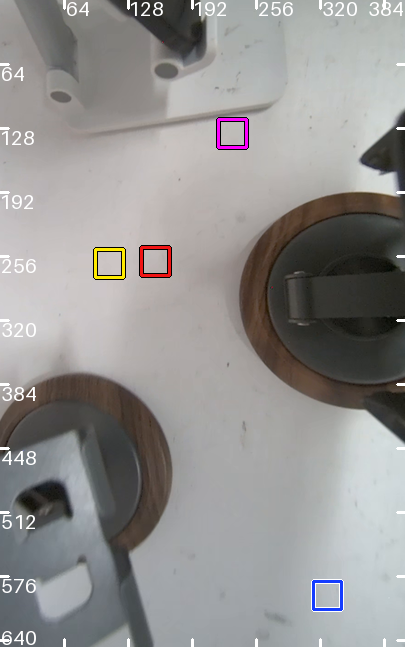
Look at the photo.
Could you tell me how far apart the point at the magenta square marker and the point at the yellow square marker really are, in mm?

90 millimeters

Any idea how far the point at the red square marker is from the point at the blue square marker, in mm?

174 millimeters

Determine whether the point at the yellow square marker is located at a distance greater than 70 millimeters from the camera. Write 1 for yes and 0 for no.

1

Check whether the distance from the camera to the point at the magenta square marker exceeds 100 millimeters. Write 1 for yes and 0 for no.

1

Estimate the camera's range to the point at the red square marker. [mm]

159 millimeters

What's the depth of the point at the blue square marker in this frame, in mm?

159 millimeters

